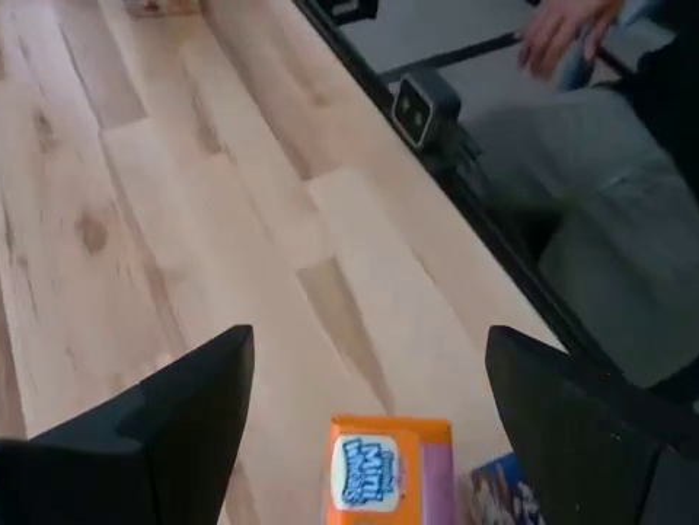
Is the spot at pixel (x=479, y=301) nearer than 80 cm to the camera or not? yes
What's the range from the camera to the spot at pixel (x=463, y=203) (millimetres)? ~378 mm
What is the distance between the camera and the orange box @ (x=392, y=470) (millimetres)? ~150 mm
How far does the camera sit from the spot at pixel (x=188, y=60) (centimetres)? ~45.2 cm
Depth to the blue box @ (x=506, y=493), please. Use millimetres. ~207 mm
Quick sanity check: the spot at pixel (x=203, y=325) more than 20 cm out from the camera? yes
